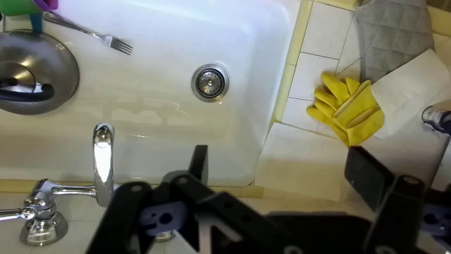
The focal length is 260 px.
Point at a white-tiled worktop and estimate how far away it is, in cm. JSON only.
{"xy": [326, 32], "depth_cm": 54.9}
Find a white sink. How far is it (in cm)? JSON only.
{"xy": [148, 80], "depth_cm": 71.4}
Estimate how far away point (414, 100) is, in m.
0.560
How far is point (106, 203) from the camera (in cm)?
42.6
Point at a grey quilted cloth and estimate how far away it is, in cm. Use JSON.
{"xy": [394, 32], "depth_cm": 54.9}
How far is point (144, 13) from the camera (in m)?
0.652
